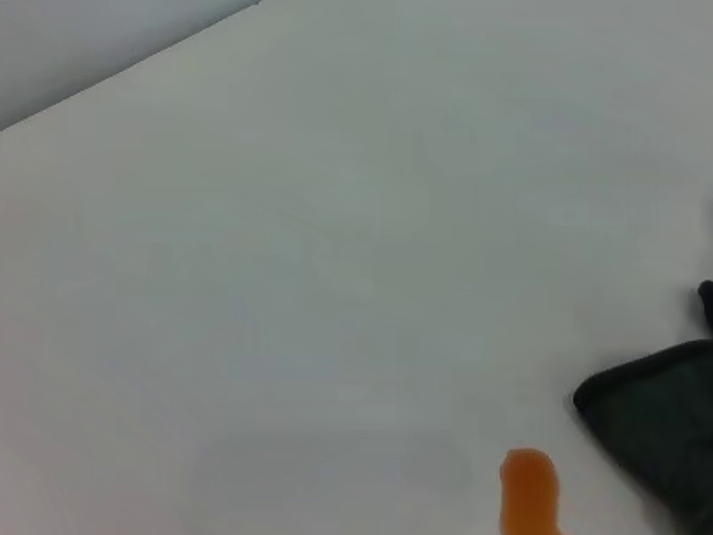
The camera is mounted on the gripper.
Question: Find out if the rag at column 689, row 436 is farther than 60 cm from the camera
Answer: No

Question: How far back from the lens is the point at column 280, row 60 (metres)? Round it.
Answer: 0.60

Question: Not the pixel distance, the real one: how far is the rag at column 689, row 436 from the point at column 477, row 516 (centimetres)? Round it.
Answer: 10

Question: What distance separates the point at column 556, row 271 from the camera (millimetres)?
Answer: 513

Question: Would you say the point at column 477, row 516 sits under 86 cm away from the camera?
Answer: Yes

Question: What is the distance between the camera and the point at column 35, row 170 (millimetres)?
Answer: 479

